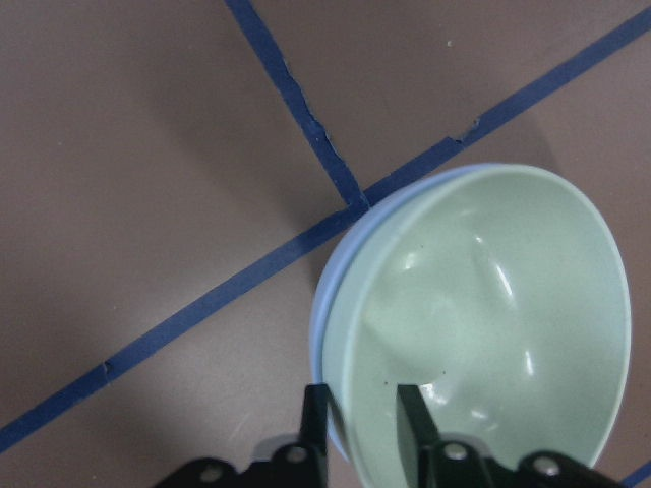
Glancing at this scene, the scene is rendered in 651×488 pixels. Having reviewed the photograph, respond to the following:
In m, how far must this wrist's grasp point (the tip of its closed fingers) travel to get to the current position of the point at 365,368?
0.056

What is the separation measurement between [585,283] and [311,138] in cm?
13.1

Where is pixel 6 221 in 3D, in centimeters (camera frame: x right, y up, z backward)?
(-13.6, 1.0, -19.9)

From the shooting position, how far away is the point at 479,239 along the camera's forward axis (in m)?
0.209

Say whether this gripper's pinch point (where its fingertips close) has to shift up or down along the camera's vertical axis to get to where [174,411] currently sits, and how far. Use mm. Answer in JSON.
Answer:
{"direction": "down", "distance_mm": 23}

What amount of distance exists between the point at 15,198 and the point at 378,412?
18.2 cm

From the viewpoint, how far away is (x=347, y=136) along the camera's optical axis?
0.216 meters

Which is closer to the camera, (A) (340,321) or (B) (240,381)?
(A) (340,321)

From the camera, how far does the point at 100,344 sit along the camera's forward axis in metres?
0.216

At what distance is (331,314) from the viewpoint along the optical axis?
0.596ft

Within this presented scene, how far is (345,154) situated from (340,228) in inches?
1.36

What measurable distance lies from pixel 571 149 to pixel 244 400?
20.4cm

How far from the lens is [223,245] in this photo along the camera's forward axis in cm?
21.7

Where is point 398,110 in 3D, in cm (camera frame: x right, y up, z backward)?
(3.2, 6.2, -21.8)

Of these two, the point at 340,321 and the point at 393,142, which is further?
the point at 393,142

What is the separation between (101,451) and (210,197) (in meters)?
0.134

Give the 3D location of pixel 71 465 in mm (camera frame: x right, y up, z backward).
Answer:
(-122, -106, -225)

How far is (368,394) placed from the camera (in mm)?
214

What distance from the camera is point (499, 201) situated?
0.621ft

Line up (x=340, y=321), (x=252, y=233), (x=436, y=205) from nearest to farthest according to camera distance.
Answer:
(x=340, y=321)
(x=436, y=205)
(x=252, y=233)

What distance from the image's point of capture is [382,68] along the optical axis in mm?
213

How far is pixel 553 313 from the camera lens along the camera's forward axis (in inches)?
8.14

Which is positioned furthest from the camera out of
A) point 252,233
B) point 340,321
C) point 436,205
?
point 252,233

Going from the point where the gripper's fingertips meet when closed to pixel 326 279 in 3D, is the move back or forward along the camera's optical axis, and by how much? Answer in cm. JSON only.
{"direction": "forward", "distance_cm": 3.7}

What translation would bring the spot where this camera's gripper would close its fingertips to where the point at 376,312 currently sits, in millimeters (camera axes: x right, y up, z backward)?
(11, 26, -56)

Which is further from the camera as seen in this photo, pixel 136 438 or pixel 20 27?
pixel 136 438

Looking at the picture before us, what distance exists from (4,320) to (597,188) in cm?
29.0
